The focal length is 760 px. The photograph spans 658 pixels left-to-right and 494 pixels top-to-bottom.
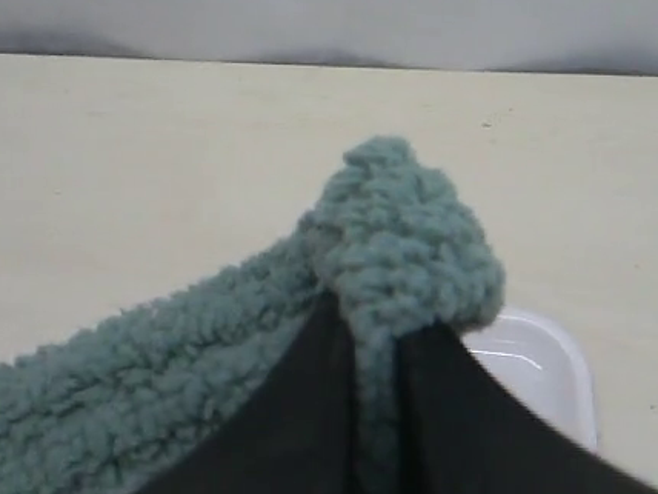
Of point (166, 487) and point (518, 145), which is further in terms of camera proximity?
point (518, 145)

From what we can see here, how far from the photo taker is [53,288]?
0.384m

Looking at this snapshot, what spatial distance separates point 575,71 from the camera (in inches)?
17.67

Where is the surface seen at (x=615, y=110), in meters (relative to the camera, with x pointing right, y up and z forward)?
(0.165, 0.079, 0.429)

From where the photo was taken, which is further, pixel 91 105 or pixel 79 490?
pixel 91 105

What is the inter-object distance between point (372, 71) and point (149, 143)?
0.457ft

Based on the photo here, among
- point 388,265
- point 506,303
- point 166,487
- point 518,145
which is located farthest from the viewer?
point 518,145

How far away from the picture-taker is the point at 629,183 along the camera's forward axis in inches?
15.83

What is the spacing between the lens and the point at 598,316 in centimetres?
36.4

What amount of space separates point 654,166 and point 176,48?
28.8 centimetres

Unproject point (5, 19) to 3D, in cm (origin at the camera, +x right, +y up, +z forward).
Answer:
(-19.8, 13.9, 45.8)

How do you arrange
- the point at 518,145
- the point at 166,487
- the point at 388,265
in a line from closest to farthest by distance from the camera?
the point at 166,487 < the point at 388,265 < the point at 518,145

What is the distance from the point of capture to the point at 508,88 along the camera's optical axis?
44.1 centimetres

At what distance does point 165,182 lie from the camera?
41.5cm

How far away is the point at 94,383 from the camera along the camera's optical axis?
0.133 m

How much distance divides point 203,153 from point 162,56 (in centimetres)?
8.8

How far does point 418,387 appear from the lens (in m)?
0.087

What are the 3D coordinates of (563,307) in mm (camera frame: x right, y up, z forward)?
(112, -28, 368)

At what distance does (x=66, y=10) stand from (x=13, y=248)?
151mm

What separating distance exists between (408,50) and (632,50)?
0.426ft

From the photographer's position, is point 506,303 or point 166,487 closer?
point 166,487

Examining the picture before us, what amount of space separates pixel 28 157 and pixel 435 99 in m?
0.235

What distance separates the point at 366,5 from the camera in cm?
42.0
